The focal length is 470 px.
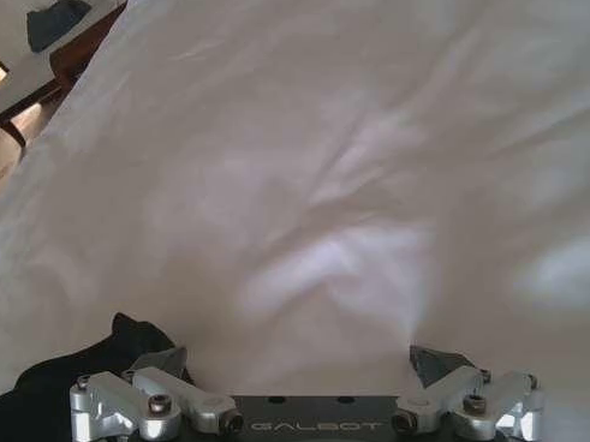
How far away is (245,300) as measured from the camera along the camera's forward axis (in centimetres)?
28.1

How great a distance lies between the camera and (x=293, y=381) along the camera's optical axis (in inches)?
8.91

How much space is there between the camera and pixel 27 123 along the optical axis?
12.805 feet

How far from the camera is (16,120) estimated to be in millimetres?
3923

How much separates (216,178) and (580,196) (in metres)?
0.250

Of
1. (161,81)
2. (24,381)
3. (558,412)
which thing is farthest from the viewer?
(161,81)

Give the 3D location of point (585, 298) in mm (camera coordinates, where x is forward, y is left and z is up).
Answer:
(182, -112, -30)

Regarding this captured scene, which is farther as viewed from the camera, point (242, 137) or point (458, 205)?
point (242, 137)

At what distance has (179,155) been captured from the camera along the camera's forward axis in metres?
0.430

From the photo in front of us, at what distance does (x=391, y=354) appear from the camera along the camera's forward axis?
0.214 metres

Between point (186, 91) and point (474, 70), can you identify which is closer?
point (474, 70)

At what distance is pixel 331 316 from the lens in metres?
0.246

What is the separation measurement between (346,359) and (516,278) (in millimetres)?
84

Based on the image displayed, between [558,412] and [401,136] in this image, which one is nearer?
[558,412]

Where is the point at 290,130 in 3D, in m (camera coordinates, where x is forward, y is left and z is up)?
(0.366, 0.004, 0.069)

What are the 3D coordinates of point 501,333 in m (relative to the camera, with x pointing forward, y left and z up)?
(0.192, -0.084, -0.046)

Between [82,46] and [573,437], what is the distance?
1.672m

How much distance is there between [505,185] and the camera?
23.9cm

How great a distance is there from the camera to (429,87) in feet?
1.030

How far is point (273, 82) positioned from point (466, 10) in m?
0.166

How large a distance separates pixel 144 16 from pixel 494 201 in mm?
814

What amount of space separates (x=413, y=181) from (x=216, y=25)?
17.50 inches

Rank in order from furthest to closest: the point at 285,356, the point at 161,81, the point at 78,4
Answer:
the point at 78,4, the point at 161,81, the point at 285,356
